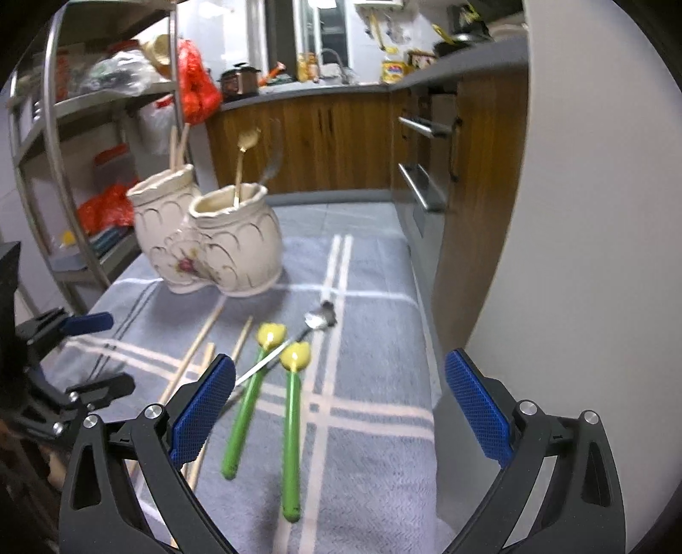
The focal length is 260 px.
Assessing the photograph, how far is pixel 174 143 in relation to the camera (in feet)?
0.751

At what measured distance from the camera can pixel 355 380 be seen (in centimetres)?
18.2

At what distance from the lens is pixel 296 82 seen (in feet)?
5.311

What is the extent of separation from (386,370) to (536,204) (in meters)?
0.156

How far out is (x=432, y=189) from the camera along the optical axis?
71.1 centimetres

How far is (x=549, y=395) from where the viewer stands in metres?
0.109

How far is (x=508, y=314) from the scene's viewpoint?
167 mm

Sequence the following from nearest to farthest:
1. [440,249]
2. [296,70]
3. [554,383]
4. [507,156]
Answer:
[554,383]
[507,156]
[440,249]
[296,70]

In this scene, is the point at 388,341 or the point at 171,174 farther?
the point at 171,174

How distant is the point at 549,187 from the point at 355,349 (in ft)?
0.595

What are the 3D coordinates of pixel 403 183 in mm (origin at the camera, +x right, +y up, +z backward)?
(305, 488, -1210)

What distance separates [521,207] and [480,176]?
31.7 cm

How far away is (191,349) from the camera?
20.8 centimetres

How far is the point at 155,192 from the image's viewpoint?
7.66 inches

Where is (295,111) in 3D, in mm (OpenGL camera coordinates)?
(-278, 1017, -1319)

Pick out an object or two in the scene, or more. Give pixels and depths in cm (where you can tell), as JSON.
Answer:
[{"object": "metal shelf rack", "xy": [50, 149]}, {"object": "thin metal spoon", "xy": [315, 320], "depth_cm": 23.1}]

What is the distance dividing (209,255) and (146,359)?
0.404 feet
